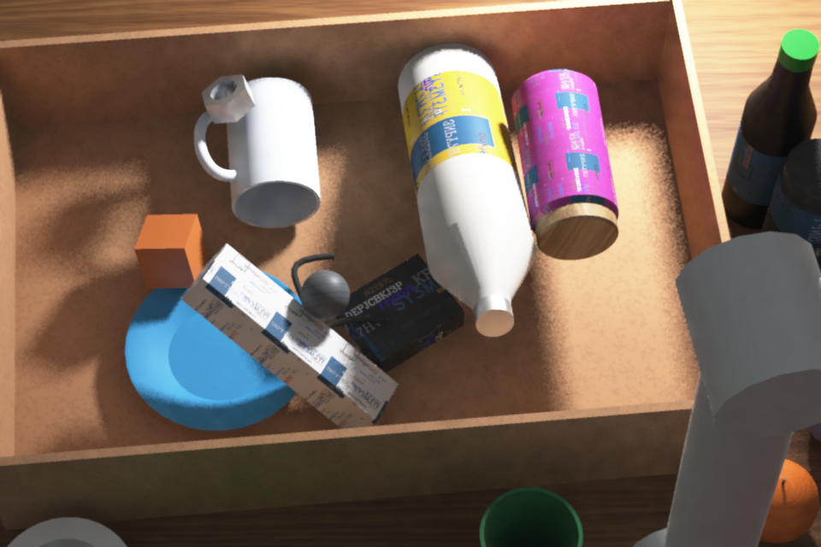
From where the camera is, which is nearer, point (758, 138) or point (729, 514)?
point (729, 514)

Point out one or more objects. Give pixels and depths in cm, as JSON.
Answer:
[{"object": "block", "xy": [171, 250], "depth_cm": 167.9}, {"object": "ball", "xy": [325, 294], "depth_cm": 161.5}]

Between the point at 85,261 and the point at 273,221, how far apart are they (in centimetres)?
16.6

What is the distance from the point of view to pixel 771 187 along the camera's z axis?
5.625 feet

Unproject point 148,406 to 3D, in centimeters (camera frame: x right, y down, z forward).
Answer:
(-21.8, 11.1, 167.8)

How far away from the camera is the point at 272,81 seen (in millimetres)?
1753

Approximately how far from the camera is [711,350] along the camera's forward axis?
3.457 feet

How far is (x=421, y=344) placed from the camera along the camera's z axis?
5.558ft

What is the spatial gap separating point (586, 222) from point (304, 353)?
0.814 ft

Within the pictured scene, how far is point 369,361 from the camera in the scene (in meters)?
1.650

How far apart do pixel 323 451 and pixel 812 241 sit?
450 mm

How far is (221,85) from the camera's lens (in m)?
1.733

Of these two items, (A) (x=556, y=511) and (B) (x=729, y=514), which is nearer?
(B) (x=729, y=514)

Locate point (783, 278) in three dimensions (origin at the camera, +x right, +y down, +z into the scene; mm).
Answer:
(195, 2, 1052)

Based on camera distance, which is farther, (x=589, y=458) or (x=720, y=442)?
(x=589, y=458)

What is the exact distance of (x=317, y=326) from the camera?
5.374ft

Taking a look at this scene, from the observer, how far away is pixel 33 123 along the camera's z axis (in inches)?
71.57

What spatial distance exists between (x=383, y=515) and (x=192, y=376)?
202mm
